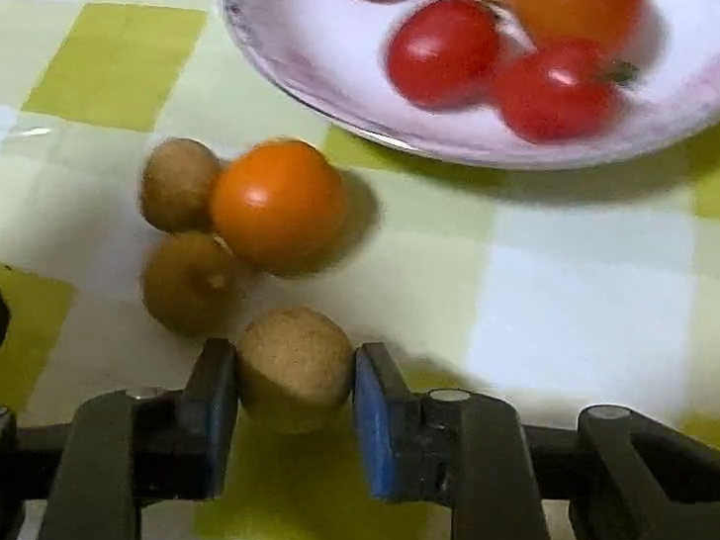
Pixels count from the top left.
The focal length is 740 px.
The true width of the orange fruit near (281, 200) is 0.033 m.
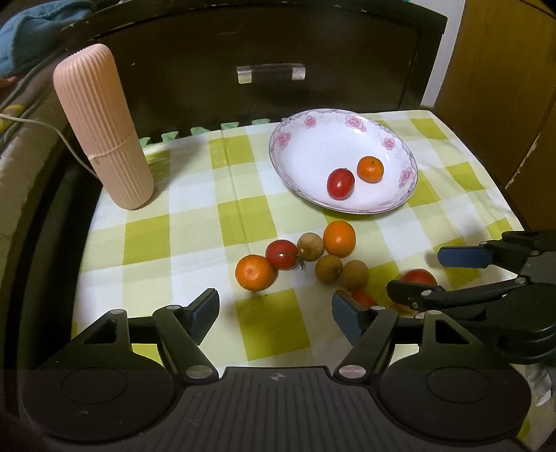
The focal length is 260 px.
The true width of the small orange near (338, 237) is 0.032 m.
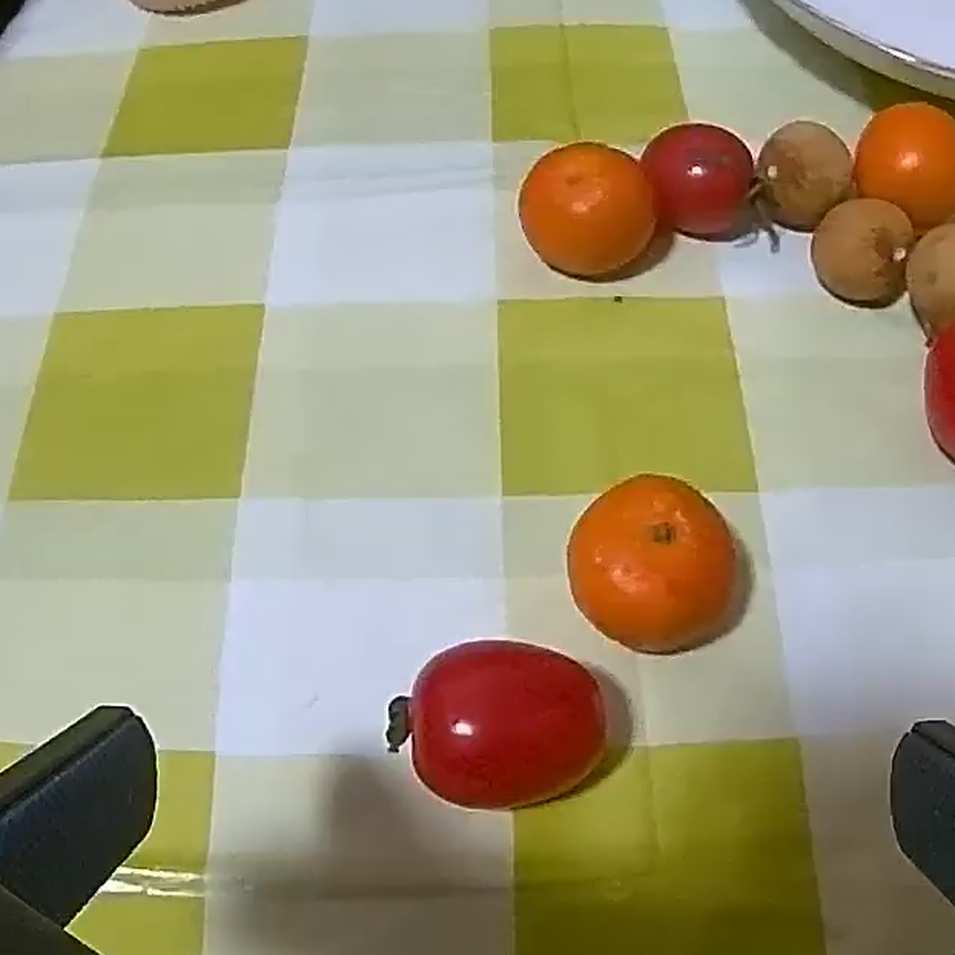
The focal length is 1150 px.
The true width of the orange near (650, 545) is 0.032 m.
